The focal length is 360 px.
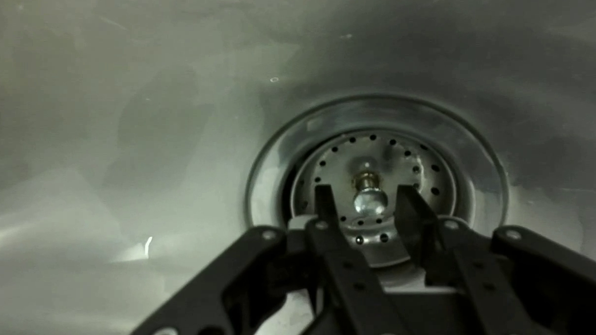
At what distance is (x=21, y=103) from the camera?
0.151 m

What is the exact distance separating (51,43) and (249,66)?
0.077 meters

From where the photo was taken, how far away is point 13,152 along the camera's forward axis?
6.38 inches

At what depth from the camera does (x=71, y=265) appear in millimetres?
188

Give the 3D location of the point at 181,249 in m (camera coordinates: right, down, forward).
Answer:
(-0.058, 0.042, 0.181)

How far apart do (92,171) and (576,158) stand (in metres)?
0.204

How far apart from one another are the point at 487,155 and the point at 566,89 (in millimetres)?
35

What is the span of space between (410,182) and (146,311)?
158 mm

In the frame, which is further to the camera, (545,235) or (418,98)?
(545,235)

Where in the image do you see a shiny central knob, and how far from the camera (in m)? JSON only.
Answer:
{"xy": [370, 203], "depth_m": 0.166}

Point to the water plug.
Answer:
(344, 160)

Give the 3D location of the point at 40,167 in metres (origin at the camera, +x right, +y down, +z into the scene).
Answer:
(-0.118, 0.000, 0.164)

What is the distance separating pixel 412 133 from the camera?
0.146 metres

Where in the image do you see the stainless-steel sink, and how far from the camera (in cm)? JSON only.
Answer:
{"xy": [128, 99], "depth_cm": 14.7}

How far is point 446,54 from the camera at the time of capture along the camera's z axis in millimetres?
129

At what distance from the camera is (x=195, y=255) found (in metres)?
0.182

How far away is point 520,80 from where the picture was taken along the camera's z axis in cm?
13.1

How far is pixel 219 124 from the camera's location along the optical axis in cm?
15.0

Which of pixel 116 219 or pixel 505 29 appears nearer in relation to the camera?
pixel 505 29

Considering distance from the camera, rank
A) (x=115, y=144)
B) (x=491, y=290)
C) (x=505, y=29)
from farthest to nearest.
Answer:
(x=115, y=144) > (x=505, y=29) > (x=491, y=290)
